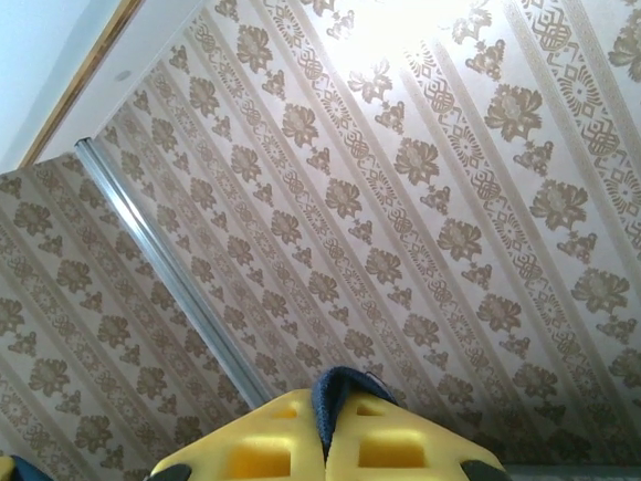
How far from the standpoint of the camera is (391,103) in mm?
601

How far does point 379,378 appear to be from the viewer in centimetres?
85.6

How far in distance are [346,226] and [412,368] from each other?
302 millimetres

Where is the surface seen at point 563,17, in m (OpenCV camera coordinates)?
(0.264, -0.243, 0.469)

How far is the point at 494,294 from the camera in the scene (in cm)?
65.5

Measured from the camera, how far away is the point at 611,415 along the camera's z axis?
25.49 inches

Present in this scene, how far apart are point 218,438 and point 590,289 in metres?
0.64

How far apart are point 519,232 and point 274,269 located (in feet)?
1.50

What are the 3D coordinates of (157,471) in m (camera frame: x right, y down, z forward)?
(-0.023, 0.033, 0.061)

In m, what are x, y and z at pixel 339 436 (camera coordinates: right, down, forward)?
(0.003, 0.032, 0.069)

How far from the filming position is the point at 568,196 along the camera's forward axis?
1.789 ft

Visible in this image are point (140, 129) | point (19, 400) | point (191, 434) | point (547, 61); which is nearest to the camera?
point (547, 61)

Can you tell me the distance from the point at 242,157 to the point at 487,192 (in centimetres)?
41.8

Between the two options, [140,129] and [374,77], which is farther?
[140,129]

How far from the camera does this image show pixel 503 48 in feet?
1.67

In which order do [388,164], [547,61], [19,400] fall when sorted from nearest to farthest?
[547,61] → [388,164] → [19,400]

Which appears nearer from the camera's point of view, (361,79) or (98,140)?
(361,79)

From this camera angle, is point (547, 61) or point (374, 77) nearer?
point (547, 61)

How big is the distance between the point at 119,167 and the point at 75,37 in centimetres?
42.8

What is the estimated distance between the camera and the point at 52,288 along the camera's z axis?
823 millimetres

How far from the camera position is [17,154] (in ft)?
2.52

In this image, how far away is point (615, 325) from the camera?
1.926 feet

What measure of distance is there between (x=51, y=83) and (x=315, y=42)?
1.266ft
